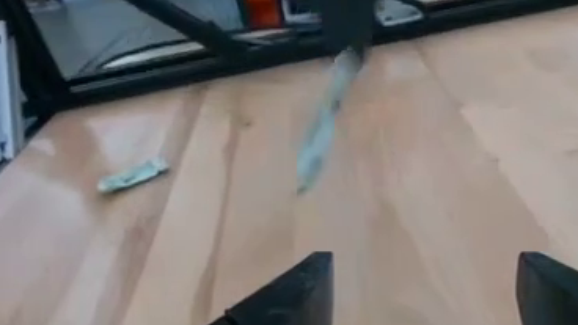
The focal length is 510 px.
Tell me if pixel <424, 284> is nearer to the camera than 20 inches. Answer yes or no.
Yes

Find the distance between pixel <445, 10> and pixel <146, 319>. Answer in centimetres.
Best guess: 49.6 centimetres.

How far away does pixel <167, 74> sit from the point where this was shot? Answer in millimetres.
Approximately 624 millimetres.

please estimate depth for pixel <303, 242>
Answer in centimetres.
That's 30.9 centimetres.

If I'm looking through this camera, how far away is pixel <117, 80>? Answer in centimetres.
63.8 centimetres or so.

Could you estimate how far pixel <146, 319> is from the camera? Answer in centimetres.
Depth: 28.5 centimetres.

